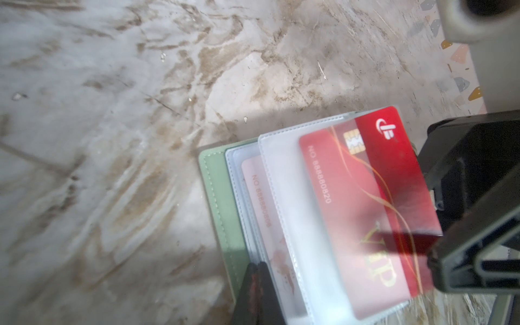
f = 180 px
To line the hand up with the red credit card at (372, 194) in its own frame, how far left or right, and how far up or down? Move the gripper 2.2 inches right and 1.5 inches up.
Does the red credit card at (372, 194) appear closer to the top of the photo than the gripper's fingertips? Yes.
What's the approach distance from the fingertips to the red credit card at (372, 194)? 0.5 inches from the fingertips.
